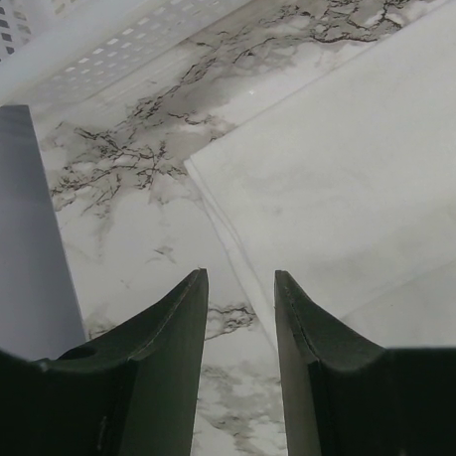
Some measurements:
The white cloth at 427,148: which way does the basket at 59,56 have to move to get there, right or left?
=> right
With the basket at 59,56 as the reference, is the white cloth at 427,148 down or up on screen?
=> down
